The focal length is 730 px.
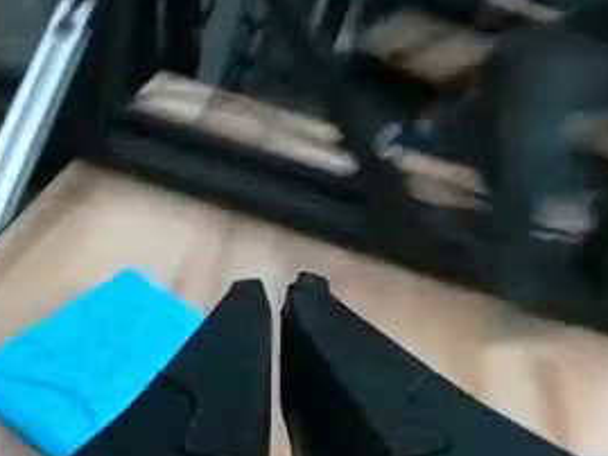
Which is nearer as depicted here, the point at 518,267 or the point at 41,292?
the point at 518,267

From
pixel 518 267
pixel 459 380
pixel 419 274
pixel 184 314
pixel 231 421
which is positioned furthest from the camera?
pixel 419 274

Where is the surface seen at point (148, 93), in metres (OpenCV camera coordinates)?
(-0.126, -0.108, 0.579)

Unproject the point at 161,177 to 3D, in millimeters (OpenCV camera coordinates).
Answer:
(-92, -33, 466)

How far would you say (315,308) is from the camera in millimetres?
96

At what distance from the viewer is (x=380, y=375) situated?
0.077 m

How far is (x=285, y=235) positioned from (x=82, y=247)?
13.1 cm

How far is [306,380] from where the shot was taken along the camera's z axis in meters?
0.089

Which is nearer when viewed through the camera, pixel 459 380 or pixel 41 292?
pixel 41 292

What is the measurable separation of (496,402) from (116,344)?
0.645 ft

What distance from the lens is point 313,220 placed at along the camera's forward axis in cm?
47.0

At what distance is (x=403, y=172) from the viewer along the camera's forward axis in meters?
0.449

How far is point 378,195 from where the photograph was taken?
0.457 meters

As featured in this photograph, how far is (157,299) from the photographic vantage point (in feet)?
1.163

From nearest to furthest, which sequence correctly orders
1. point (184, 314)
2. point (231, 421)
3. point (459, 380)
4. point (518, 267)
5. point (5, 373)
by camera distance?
point (231, 421) → point (518, 267) → point (5, 373) → point (184, 314) → point (459, 380)

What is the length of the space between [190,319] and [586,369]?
235 millimetres

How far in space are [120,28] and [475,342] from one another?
0.274m

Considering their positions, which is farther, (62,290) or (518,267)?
(62,290)

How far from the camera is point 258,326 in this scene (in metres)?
0.088

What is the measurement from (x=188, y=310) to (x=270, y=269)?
0.085 metres

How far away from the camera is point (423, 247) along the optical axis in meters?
0.468

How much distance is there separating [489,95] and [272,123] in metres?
0.377

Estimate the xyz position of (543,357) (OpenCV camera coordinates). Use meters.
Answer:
(0.134, 0.073, 0.439)
